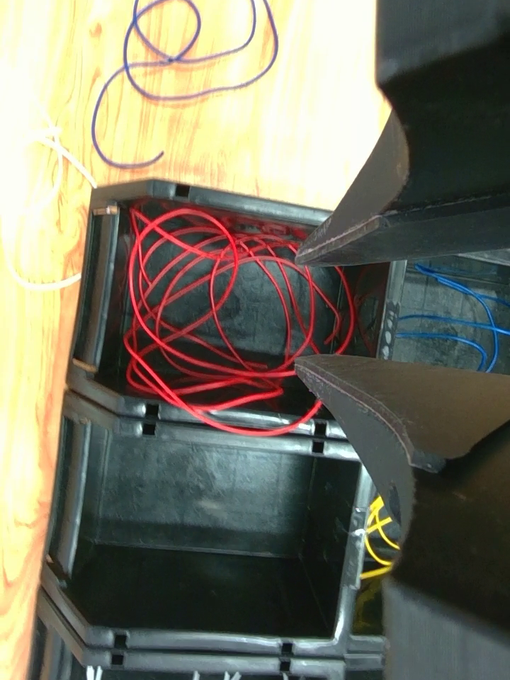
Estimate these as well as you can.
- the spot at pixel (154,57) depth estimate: 0.289 meters
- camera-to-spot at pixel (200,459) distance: 0.318 meters
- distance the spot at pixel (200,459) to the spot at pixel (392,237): 0.263 meters
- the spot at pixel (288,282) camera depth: 0.312 meters
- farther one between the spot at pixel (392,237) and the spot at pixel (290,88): the spot at pixel (290,88)
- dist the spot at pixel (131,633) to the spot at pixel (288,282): 0.220 meters
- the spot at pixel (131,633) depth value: 0.244 meters
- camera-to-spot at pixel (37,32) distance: 0.276 meters
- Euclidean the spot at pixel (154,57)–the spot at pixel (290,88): 0.094 meters
